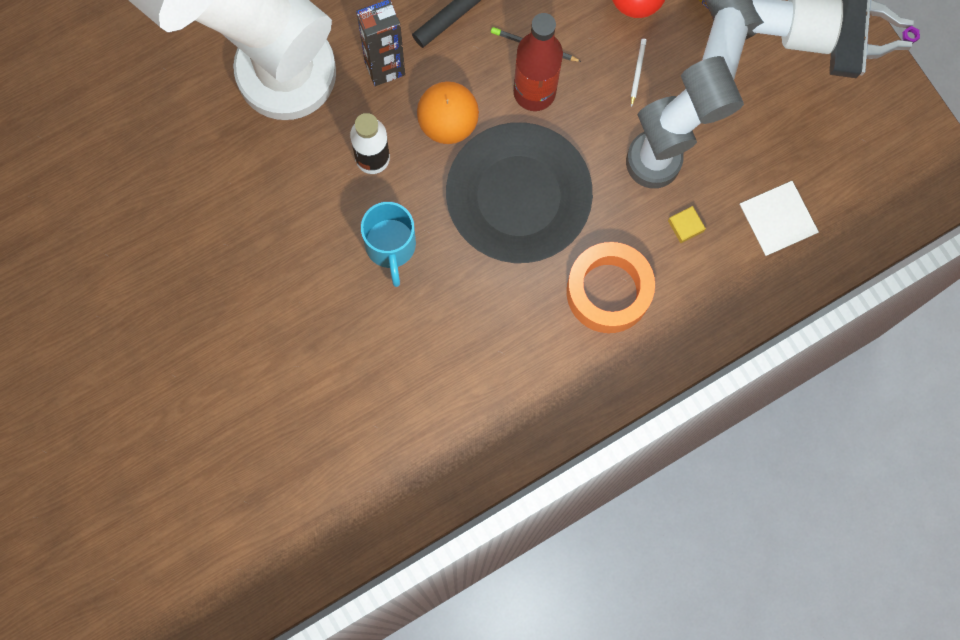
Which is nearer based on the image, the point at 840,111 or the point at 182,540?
the point at 182,540

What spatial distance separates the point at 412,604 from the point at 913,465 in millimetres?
1190

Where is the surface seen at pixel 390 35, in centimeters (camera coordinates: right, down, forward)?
(-11.6, -36.7, 193.7)

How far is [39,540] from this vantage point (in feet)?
6.39

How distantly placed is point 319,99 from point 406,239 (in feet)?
0.74

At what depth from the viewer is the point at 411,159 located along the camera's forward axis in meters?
2.06

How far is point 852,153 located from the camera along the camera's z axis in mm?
2074

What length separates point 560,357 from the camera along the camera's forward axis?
200.9 cm

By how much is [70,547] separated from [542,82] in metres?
0.86

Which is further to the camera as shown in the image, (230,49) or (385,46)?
(230,49)

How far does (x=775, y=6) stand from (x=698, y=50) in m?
0.21

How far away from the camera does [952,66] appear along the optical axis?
2.95 metres

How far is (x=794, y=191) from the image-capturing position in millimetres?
2059

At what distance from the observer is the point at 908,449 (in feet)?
9.15

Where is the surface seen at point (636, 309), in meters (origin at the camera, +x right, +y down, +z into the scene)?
(0.206, -0.014, 1.975)

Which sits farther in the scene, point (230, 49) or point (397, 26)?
point (230, 49)

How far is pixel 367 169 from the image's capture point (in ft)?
6.70
